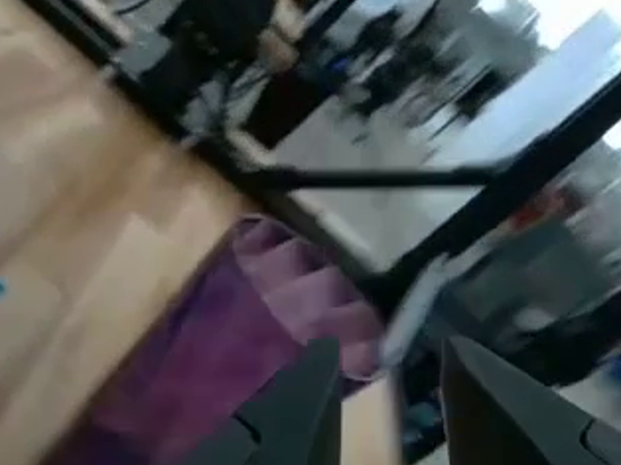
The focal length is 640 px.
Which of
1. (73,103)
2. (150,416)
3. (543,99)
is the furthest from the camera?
(543,99)

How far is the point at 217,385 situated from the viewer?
0.825 ft

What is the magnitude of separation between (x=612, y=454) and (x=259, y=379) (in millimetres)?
191

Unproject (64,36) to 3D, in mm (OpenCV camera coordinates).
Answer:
(-264, -210, 706)

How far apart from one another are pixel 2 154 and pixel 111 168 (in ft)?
0.380

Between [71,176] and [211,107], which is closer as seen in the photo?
[71,176]

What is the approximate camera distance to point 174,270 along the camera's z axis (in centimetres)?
53.5

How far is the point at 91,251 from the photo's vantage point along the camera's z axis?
46.6 centimetres

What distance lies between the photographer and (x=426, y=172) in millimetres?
750

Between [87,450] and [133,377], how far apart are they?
4.5 cm

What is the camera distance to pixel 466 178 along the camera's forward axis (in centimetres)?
74.5

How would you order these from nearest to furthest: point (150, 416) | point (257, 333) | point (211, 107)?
point (257, 333)
point (150, 416)
point (211, 107)

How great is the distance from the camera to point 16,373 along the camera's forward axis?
341 millimetres

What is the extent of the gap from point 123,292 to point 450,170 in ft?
1.409

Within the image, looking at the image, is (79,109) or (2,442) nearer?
(2,442)

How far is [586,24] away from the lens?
3713 millimetres

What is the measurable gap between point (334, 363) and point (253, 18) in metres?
0.665

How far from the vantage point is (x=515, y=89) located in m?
3.783

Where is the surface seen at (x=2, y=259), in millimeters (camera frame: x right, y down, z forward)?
(-186, 16, 395)

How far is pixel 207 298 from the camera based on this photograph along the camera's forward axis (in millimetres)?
252

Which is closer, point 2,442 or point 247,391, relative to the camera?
point 247,391

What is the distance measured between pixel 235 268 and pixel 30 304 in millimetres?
197

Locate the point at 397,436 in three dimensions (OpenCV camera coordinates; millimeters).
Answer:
(86, 201, 619)
